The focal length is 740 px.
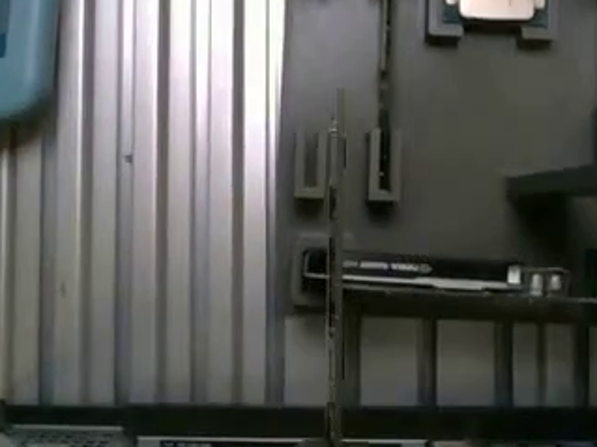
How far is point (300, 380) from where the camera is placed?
386mm

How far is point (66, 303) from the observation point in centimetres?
38.4

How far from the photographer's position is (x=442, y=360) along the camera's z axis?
0.39 metres

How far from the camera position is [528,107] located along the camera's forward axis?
0.38m

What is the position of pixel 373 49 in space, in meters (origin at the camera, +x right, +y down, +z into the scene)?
(0.039, -0.090, 0.380)

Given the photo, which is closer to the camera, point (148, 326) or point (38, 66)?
point (38, 66)

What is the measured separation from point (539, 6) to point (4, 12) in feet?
0.87

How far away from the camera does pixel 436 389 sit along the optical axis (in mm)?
386

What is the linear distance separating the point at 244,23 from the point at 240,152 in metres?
0.07

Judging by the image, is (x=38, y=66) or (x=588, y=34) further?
(x=588, y=34)

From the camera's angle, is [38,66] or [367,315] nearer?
[38,66]

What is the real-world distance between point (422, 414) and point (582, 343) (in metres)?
0.09

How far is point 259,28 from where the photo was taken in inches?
15.17

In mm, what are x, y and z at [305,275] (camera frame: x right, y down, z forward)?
(3, 24, 337)

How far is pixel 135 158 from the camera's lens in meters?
0.38

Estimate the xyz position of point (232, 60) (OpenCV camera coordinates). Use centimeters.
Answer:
(-3.5, -8.6, 38.5)

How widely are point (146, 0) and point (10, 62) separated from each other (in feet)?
0.27

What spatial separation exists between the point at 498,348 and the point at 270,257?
0.418 feet

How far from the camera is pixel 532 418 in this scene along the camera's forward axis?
14.72 inches

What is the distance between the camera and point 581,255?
380 millimetres

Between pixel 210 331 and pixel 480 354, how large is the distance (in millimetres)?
140
